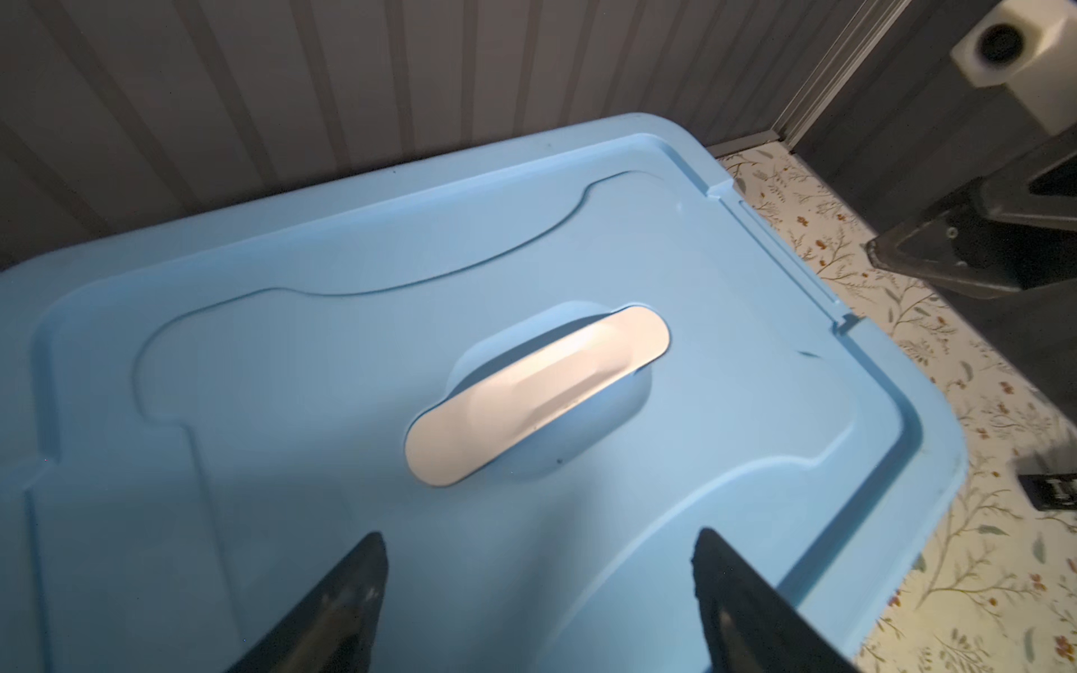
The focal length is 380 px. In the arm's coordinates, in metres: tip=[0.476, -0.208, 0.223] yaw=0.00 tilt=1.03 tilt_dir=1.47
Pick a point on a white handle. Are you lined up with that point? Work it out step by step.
White handle: pixel (469, 428)
Where the gripper would land if lowered straight down: (522, 560)
Gap right in the picture: about -0.019 m
Gap up in the picture: about 0.036 m
Picture right, in the arm's axes = (cos(yaw), sin(yaw)) = (cos(0.00), sin(0.00)) = (1.000, 0.000)
Picture up, in the arm's axes = (-sin(yaw), cos(yaw)) = (0.000, 1.000)
Move = gap right * picture right + gap up * picture up = -0.019 * (1.000, 0.000) + 0.036 * (0.000, 1.000) = (-0.019, 0.036) m
Goal = tip + move = (0.476, -0.208) + (-0.019, 0.036) = (0.457, -0.172) m
Length of the move = sqrt((-0.019)^2 + 0.036^2) = 0.041 m
Lined up (within 0.02 m)? 0.041 >= 0.02, so no
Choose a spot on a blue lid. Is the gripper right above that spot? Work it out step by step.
Blue lid: pixel (230, 354)
Where the gripper would land if lowered straight down: (522, 560)
Gap right in the picture: about -0.099 m
Gap up in the picture: about 0.056 m
Picture right, in the arm's axes = (cos(yaw), sin(yaw)) = (cos(0.00), sin(0.00)) = (1.000, 0.000)
Picture up, in the arm's axes = (-sin(yaw), cos(yaw)) = (0.000, 1.000)
Move = gap right * picture right + gap up * picture up = -0.099 * (1.000, 0.000) + 0.056 * (0.000, 1.000) = (-0.099, 0.056) m
Goal = tip + move = (0.476, -0.208) + (-0.099, 0.056) = (0.377, -0.152) m
Length of the move = sqrt((-0.099)^2 + 0.056^2) = 0.114 m
Lined up (within 0.02 m)? 0.114 >= 0.02, so no
